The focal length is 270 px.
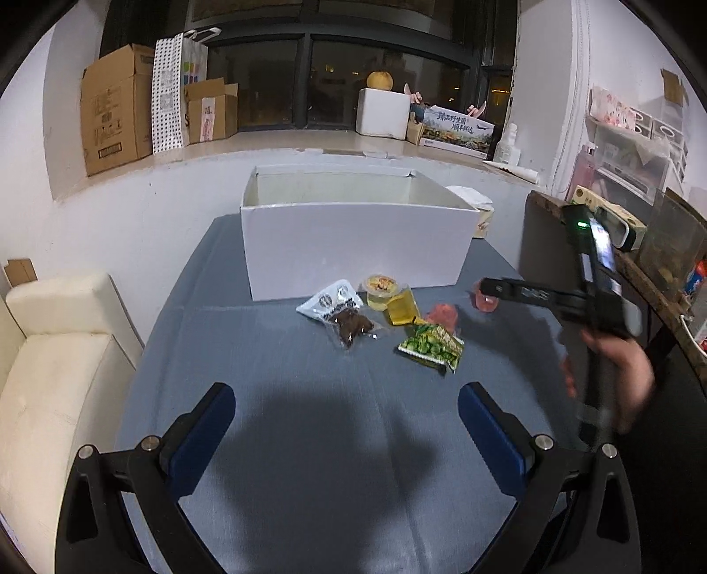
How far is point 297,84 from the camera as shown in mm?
750

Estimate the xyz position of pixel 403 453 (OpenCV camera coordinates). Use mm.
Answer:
(44, 120, 194)

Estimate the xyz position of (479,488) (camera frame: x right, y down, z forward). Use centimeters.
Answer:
(10.8, 15.1, 16.8)

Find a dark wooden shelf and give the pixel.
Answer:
(647, 284)

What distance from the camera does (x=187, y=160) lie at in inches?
17.31

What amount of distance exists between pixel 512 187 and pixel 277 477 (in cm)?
81.9

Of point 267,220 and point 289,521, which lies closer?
point 289,521

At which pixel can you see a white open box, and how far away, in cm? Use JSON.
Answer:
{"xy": [354, 239], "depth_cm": 28.8}

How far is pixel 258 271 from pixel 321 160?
34.5cm

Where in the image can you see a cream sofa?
(49,353)

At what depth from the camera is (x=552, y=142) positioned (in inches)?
21.37

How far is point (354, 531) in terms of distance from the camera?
14.3cm

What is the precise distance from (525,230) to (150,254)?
42.83 inches

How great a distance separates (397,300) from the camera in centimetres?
29.7

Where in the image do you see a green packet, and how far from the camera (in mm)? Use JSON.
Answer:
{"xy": [433, 347], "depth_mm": 248}

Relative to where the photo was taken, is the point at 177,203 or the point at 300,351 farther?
the point at 177,203

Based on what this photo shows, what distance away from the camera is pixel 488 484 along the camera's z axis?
170 millimetres

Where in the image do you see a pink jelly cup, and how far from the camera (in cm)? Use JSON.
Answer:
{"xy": [442, 314], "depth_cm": 28.5}

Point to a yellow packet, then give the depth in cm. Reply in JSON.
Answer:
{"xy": [403, 309], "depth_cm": 29.5}

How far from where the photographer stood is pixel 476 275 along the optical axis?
409mm

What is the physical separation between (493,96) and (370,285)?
1.135m

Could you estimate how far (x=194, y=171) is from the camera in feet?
1.494

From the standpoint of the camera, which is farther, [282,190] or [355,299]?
[282,190]
